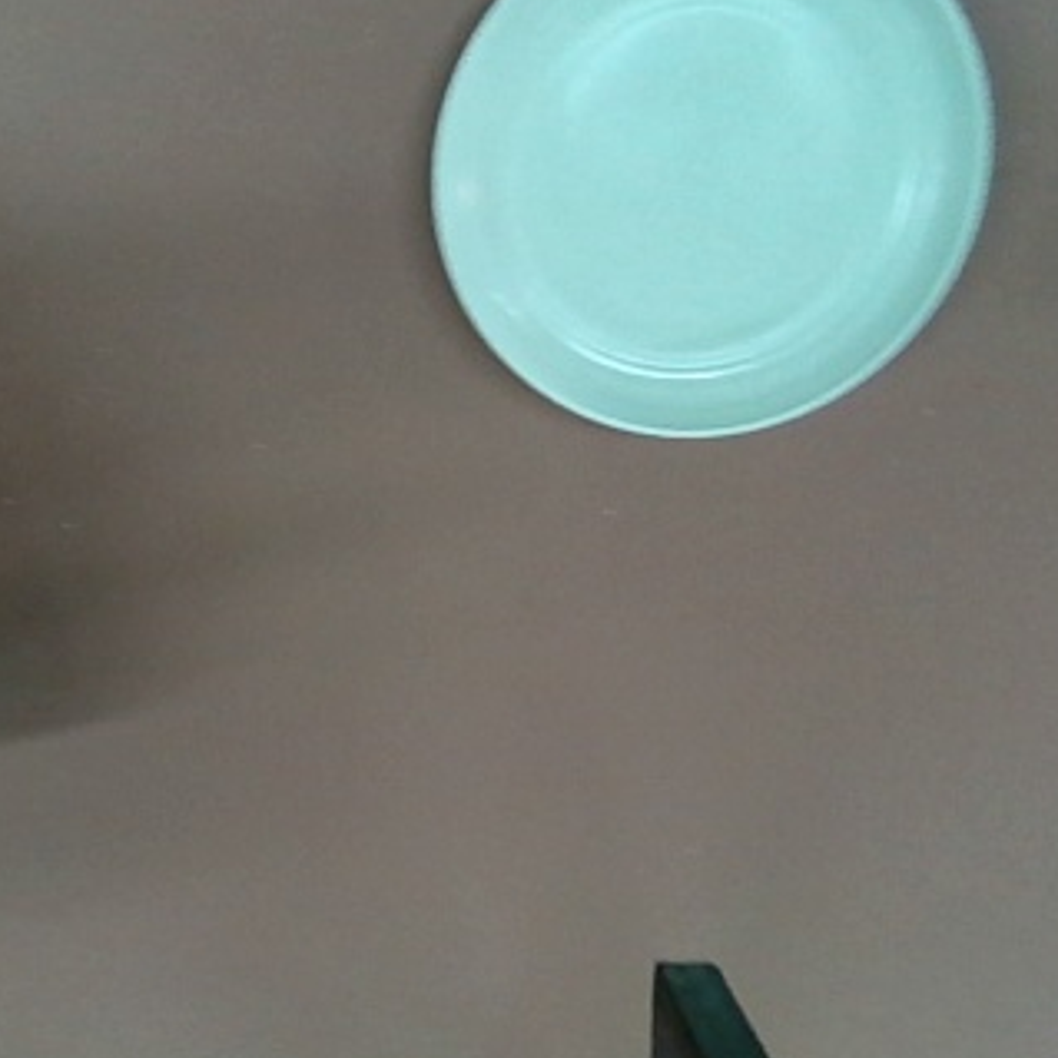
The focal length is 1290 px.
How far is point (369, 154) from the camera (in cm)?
49.6
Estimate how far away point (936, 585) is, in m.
0.551
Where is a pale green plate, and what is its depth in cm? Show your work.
Location: (718, 140)
Edge pixels: (436, 160), (990, 160)
Size in pixels = 990 - 436 = 554 px
Real size ≈ 20.0 cm
Depth = focal length * real size / size in pixels = 1290 * 20.0 / 554 = 46.6 cm
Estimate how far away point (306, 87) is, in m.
0.488
